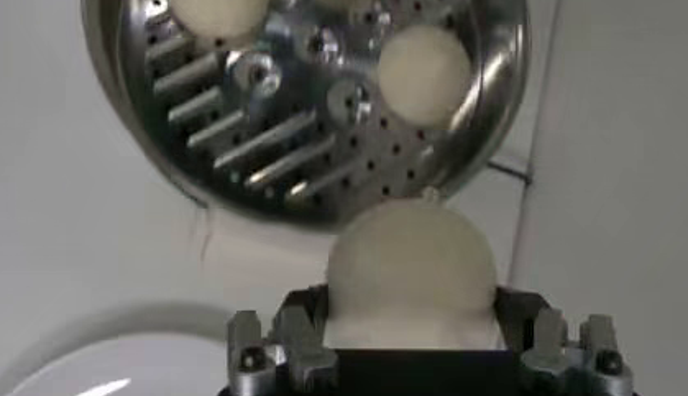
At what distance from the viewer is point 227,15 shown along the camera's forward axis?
1.249 ft

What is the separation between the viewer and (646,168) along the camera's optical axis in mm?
630

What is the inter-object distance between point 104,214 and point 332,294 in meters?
0.35

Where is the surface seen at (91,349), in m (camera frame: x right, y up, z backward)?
(-0.210, -0.126, -0.477)

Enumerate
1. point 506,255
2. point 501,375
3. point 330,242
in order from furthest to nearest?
point 506,255
point 330,242
point 501,375

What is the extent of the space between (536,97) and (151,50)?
0.42 m

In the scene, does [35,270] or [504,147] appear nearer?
[35,270]

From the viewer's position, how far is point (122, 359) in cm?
48.5

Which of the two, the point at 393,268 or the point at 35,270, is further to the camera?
the point at 35,270

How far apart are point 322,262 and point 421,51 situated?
170 mm

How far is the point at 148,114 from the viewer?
0.39 metres

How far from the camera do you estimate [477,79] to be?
0.42 m

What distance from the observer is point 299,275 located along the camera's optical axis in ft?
1.15

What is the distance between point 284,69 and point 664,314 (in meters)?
0.52

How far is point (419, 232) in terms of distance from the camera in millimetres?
230

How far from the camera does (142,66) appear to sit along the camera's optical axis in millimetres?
391

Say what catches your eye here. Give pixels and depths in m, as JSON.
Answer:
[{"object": "steamer", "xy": [125, 48], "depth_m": 0.386}]

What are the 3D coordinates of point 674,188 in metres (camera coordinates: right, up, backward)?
(0.405, 0.012, -0.635)
